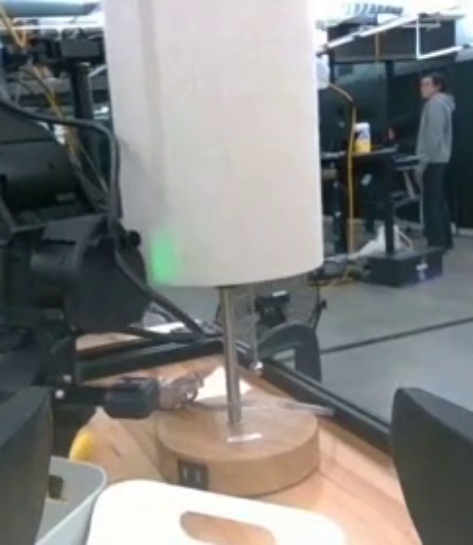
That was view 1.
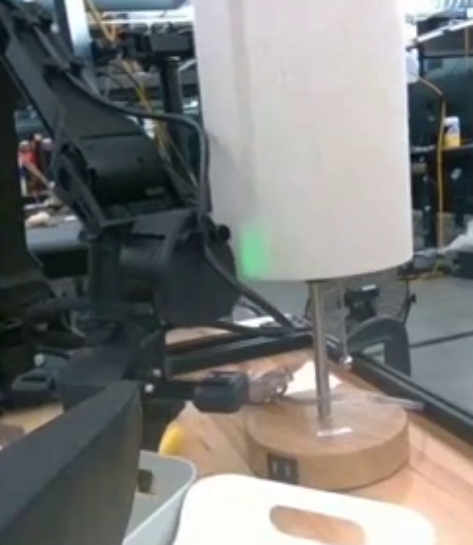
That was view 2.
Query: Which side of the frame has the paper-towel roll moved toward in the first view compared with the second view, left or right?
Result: left
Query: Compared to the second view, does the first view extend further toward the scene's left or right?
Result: right
